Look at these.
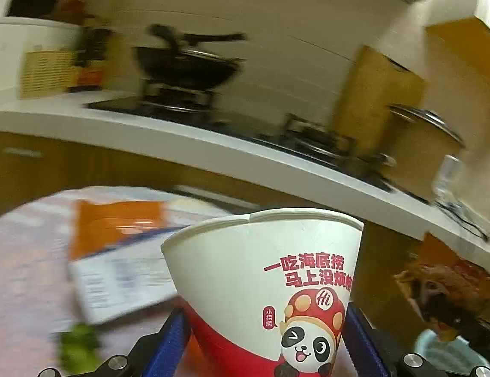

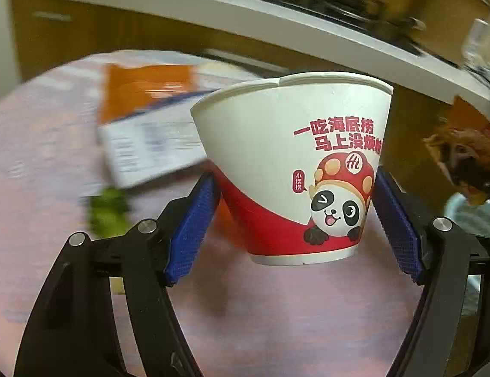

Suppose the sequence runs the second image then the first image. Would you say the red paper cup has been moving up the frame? no
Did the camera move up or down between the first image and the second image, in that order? down
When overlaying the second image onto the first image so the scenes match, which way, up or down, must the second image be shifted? down
